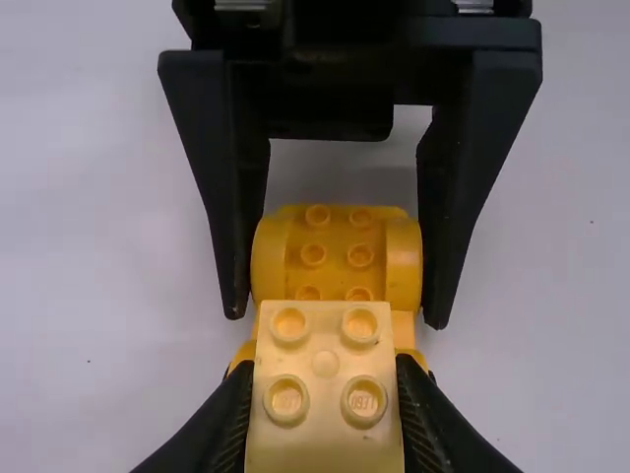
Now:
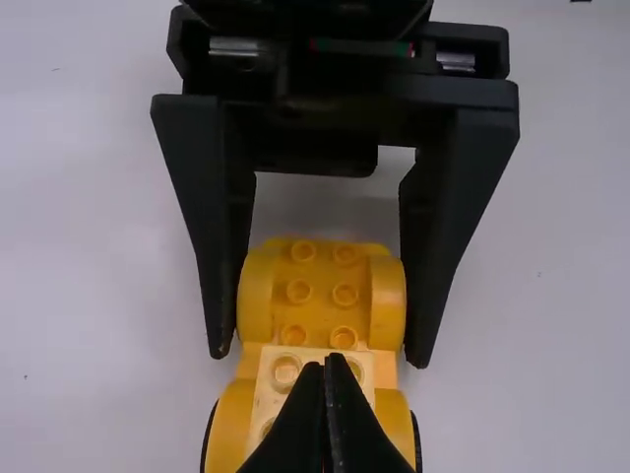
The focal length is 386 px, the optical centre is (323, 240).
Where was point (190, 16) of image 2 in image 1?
out of view
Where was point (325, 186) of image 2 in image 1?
[341, 158]
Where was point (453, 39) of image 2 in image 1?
moved
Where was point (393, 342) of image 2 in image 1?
moved
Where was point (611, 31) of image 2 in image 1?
out of view
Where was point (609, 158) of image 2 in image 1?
out of view
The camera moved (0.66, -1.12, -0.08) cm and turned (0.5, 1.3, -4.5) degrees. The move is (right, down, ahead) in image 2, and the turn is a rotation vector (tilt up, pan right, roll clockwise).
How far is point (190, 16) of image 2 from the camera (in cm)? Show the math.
Match in image 1: out of view, so can't triangulate
Estimated depth ~ 10.9 cm
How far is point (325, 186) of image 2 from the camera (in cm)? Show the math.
Match in image 1: (341, 158)
Lens distortion: small
Without the rotation = (341, 158) rotated by (-0.5, -1.3, 4.5) degrees = (338, 163)
Disparity in y = 163 - 186 = -23 px
Pixels from centre = 163 - 240 = -77 px
Depth = (focal length * move down - pixels from centre * move ahead) / disparity = (386 * (-1.12) - (-77) * (-0.08)) / (-23) = (-432.32 - 6.16) / (-23) = -438.48 / (-23) = 19.1 cm
